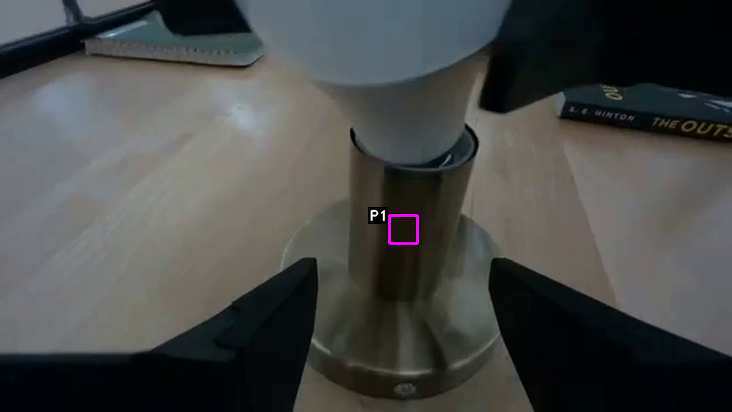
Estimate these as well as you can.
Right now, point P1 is two centimetres from the gripper tips.
